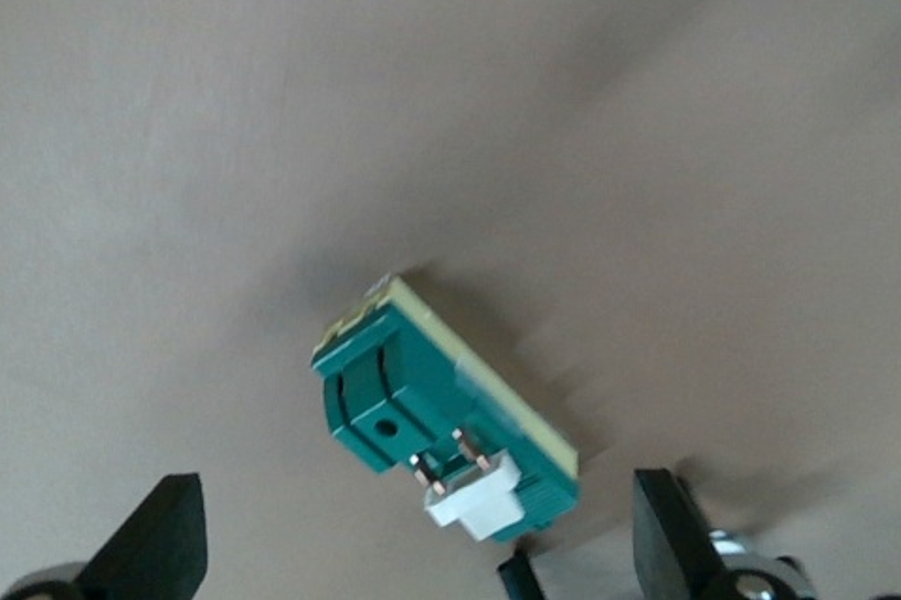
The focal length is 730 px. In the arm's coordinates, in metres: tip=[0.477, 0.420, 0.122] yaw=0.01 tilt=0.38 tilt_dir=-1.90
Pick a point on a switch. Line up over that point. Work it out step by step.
Switch: at (447, 414)
Going straight down, the gripper lands at: (479, 222)
Gap right in the picture ≈ -0.008 m
Gap up in the picture ≈ -0.059 m
Picture right, in the arm's axes = (cos(yaw), sin(yaw)) = (cos(0.01), sin(0.01)) = (1.000, 0.010)
Picture up, in the arm's axes = (-sin(yaw), cos(yaw)) = (-0.010, 1.000)
Move = gap right × picture right + gap up × picture up = -0.008 × (1.000, 0.010) + (-0.059) × (-0.010, 1.000) = (-0.007, -0.059) m
New position = tip + move = (0.477, 0.420) + (-0.007, -0.059) = (0.470, 0.361) m
Distance to move = √((-0.007)² + (-0.059)²) = 0.059 m
Lined up already (within 0.02 m)? 0.059 ≥ 0.02, so no
